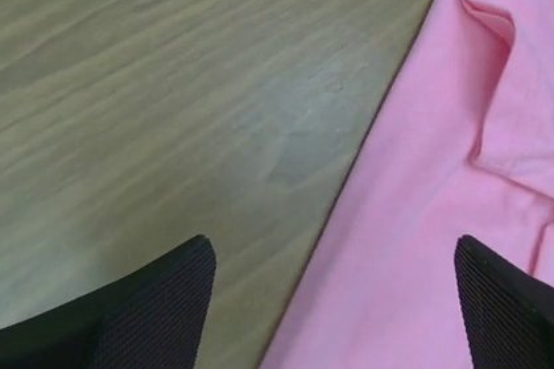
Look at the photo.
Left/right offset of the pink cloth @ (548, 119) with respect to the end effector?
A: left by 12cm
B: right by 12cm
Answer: B: right by 12cm
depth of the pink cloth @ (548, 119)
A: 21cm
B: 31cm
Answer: B: 31cm
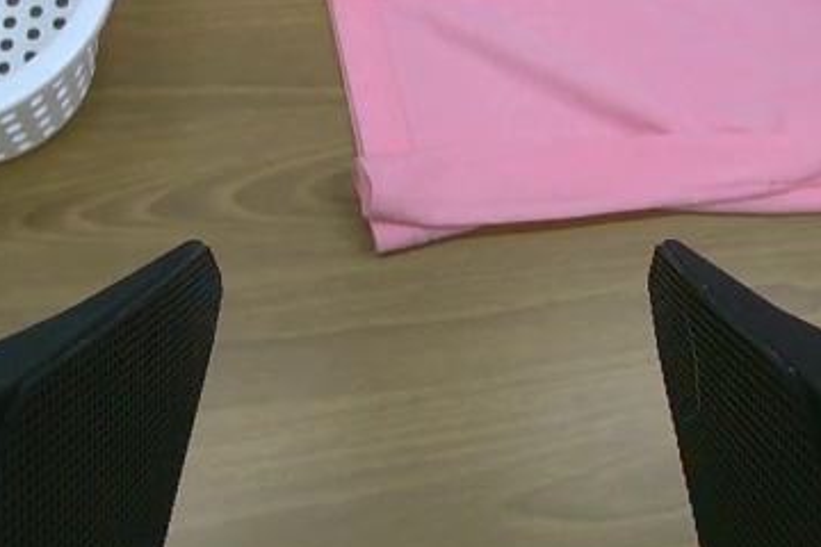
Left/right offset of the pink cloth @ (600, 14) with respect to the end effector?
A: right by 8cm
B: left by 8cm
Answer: A: right by 8cm
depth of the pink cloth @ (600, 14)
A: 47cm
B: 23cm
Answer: A: 47cm
